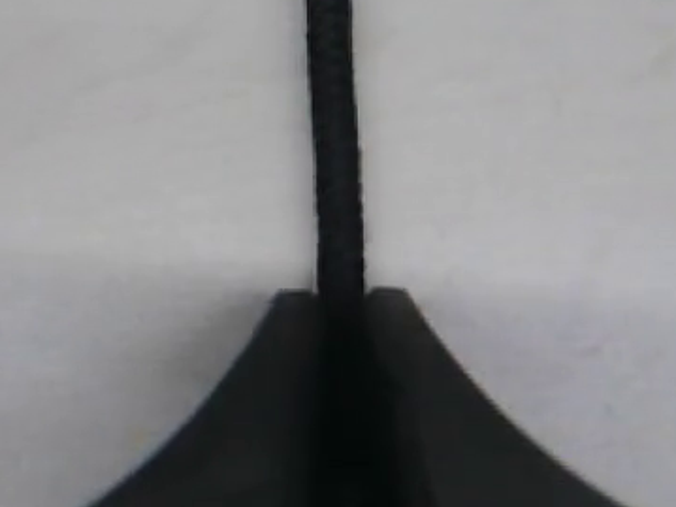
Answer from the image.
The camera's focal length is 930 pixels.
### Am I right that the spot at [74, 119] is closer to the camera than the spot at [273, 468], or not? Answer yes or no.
No.

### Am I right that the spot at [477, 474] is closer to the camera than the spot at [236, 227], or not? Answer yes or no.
Yes.

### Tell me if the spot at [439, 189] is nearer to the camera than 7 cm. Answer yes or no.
No.

